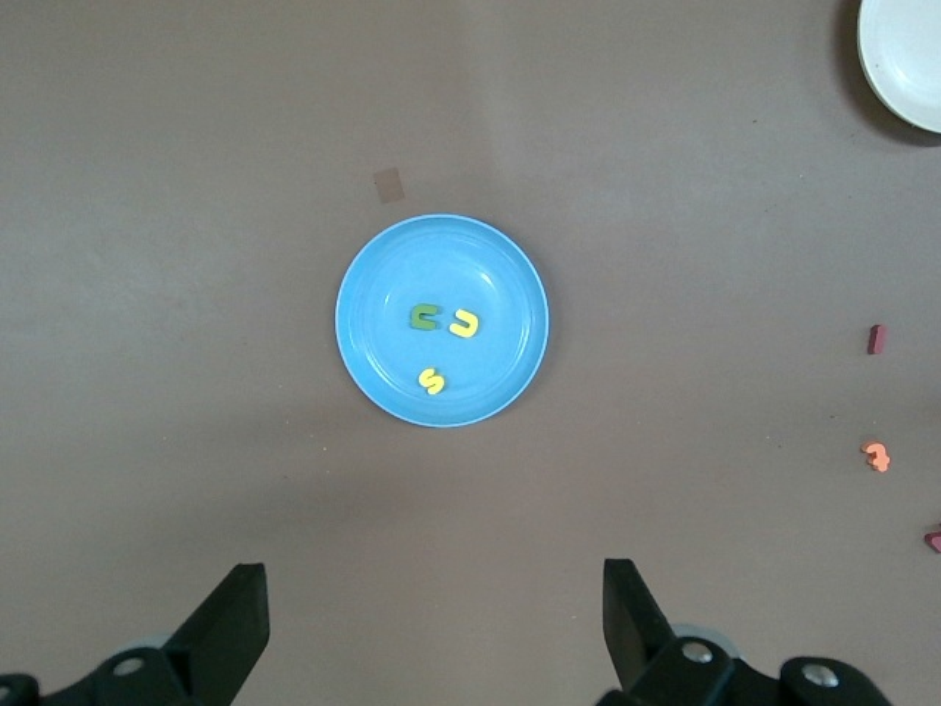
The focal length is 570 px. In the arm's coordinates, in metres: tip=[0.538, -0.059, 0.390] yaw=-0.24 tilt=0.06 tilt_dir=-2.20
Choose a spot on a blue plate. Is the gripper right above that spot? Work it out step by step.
Blue plate: pixel (441, 252)
Where the gripper would land: (473, 366)
Offset right in the picture ≈ -0.028 m
Offset up in the picture ≈ 0.110 m
Picture right, in the arm's axes = (cos(yaw), sin(yaw)) = (cos(-0.24), sin(-0.24)) = (0.971, -0.238)
Picture up, in the arm's axes = (-sin(yaw), cos(yaw)) = (0.238, 0.971)
Move = offset right × picture right + offset up × picture up = -0.028 × (0.971, -0.238) + 0.110 × (0.238, 0.971) = (-0.001, 0.113) m
Target = tip + move = (0.538, -0.059) + (-0.001, 0.113) = (0.537, 0.054) m
Distance to move = √((-0.001)² + 0.113²) = 0.113 m
Lined up (within 0.02 m)? 0.113 ≥ 0.02, so no
